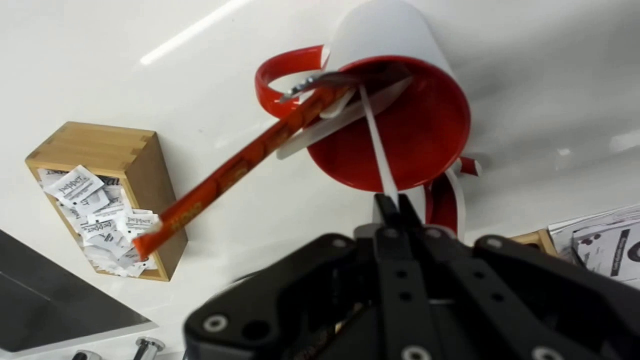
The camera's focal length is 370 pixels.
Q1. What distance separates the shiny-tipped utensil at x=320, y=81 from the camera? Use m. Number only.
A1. 0.168

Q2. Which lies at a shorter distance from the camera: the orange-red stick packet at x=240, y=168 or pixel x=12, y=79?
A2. orange-red stick packet at x=240, y=168

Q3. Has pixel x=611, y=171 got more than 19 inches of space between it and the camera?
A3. No.

